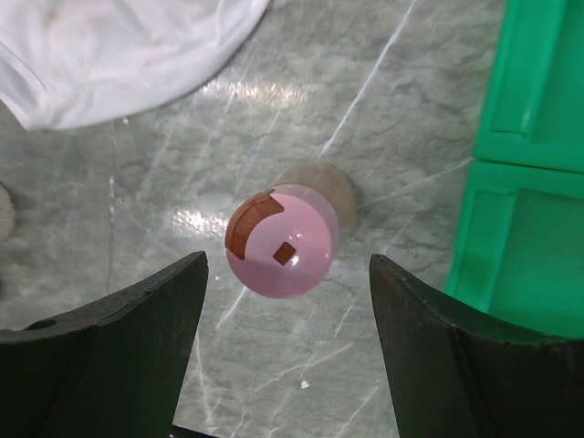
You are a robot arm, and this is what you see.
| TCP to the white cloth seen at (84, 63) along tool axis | 15.9 centimetres. |
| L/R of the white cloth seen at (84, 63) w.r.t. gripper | Left. |
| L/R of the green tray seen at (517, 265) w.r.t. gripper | Right. |
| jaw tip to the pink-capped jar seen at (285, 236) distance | 1.0 centimetres. |
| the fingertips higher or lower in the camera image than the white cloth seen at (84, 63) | Lower. |
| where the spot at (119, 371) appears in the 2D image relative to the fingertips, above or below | Below. |
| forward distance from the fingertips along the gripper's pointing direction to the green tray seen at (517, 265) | 4.6 centimetres. |
